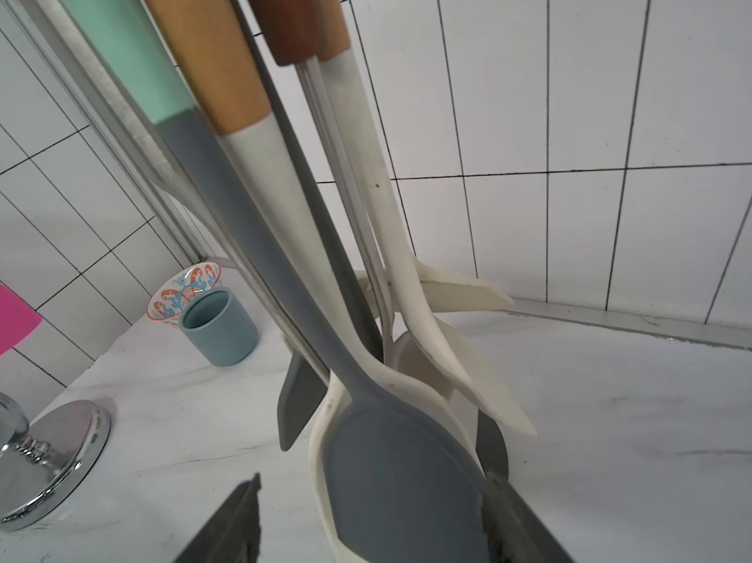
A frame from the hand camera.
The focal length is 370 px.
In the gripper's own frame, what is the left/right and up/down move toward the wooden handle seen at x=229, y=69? left: 36 millimetres, then up: 94 millimetres
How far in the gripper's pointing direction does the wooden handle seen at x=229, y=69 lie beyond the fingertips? 42 millimetres
